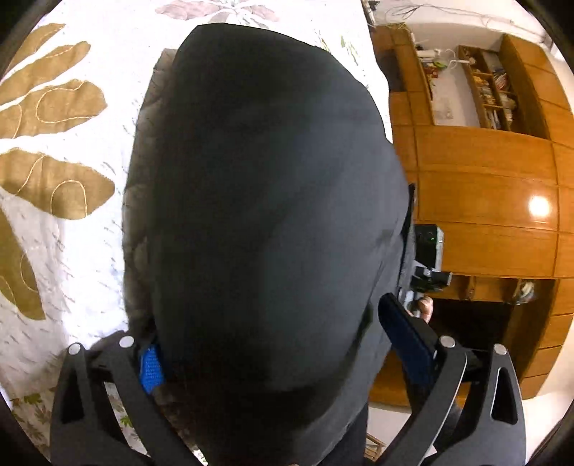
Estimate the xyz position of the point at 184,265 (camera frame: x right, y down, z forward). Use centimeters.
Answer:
(-3.5, 1.0, 6.8)

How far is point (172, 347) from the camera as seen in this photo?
0.234 feet

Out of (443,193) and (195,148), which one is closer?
(195,148)

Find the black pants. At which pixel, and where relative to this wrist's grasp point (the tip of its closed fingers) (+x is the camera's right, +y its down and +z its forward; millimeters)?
[266,197], offset (-6, -46, -65)

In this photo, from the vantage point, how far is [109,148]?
66 millimetres

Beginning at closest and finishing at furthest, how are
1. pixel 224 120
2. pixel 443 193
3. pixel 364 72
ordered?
pixel 224 120 → pixel 364 72 → pixel 443 193

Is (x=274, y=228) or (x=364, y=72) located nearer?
(x=274, y=228)

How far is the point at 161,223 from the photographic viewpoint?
7.1 cm

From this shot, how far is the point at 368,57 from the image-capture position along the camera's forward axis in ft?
1.45

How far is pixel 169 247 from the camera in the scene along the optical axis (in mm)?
69

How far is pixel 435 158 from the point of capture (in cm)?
131.2

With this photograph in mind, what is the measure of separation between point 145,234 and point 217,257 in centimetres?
4.7

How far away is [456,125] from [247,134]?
2482 millimetres

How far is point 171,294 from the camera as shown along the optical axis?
0.228 feet

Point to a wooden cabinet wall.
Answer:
(484, 201)

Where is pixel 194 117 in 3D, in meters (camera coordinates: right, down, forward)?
(-0.034, -0.043, 0.066)

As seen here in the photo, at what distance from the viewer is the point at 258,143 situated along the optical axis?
6.4 cm

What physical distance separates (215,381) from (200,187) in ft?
0.24

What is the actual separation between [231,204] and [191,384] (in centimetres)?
7.6

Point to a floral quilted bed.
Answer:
(72,251)
